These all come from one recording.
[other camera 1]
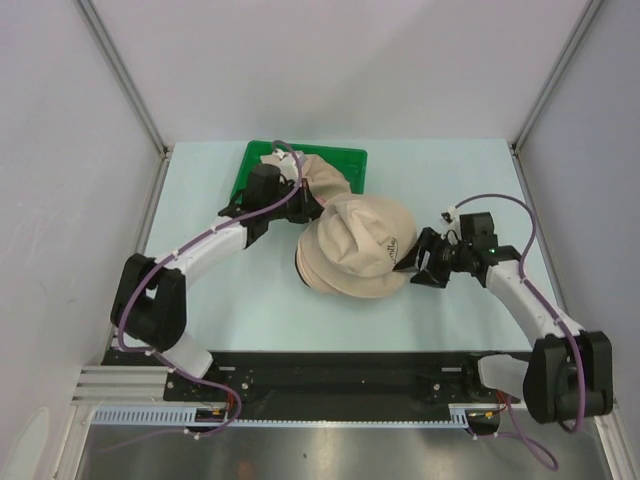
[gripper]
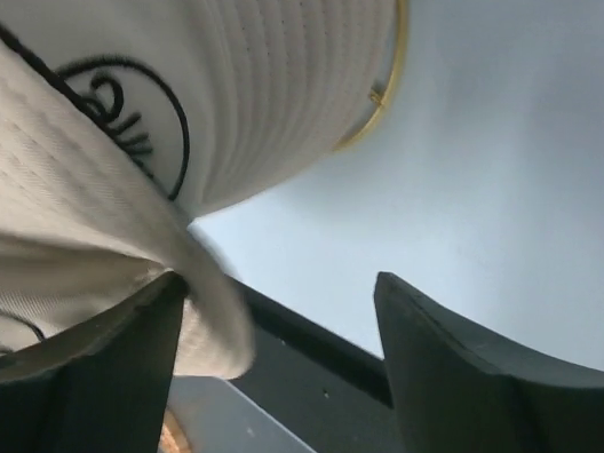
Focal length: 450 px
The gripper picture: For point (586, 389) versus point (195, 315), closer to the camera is point (586, 389).
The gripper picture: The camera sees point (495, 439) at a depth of 6 cm.
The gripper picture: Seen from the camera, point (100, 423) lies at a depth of 8 cm.
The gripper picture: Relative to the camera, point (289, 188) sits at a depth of 31 cm.
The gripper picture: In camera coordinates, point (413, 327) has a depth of 10 cm.
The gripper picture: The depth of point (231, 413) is 56 cm.
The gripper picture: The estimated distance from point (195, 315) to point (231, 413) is 48 cm.
